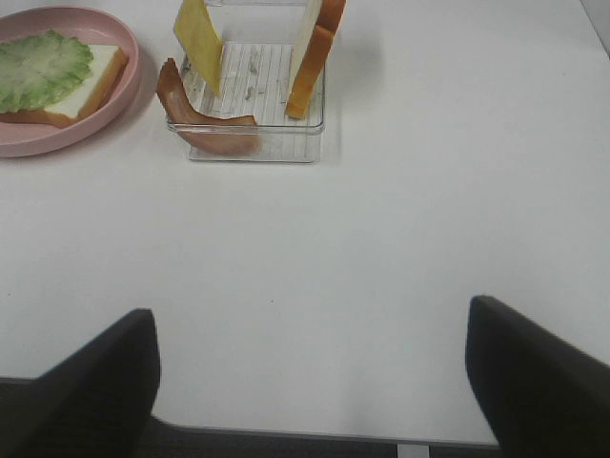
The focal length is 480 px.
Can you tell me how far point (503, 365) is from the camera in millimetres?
102

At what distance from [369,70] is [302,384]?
1.073ft

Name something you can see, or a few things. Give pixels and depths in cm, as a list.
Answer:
- tray (254, 155): 42.6 cm
- cheese (198, 39): 46.1 cm

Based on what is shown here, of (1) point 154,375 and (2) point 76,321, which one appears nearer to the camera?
(1) point 154,375

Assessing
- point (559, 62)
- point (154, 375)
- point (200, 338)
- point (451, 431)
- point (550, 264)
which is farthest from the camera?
point (559, 62)

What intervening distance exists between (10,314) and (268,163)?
23.1cm

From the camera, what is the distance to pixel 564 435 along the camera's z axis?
81mm

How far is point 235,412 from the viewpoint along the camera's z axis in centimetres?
31.1

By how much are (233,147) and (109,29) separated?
0.226 m

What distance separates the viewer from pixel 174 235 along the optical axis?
389 millimetres

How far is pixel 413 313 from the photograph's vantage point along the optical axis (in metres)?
0.347

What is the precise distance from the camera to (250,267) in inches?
14.60

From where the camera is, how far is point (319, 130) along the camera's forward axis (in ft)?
1.275

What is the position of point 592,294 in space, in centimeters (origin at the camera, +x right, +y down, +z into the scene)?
(21.1, 6.1, 35.4)

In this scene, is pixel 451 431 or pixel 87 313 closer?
pixel 451 431

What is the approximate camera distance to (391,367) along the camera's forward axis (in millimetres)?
326

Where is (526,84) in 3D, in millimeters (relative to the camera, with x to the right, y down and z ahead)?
(223, -127, 484)

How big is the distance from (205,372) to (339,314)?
10.2cm
